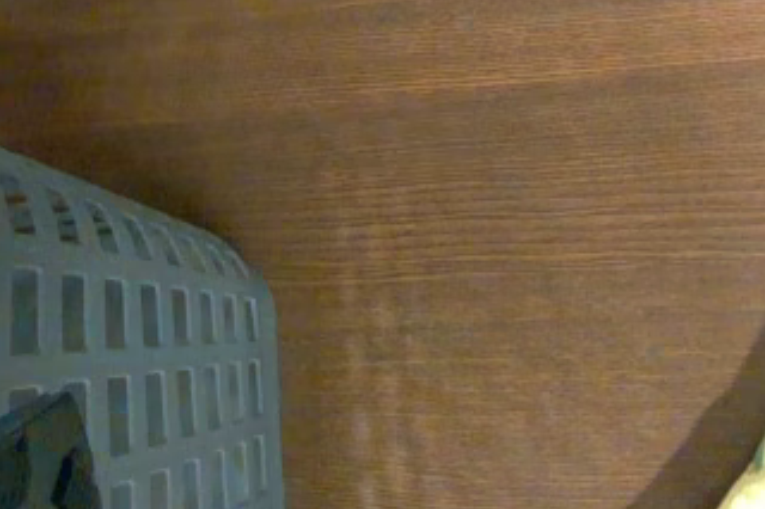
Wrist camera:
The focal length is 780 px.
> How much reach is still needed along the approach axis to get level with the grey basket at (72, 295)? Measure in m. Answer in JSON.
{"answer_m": 0.159}
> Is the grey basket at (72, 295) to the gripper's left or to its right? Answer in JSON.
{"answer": "left"}
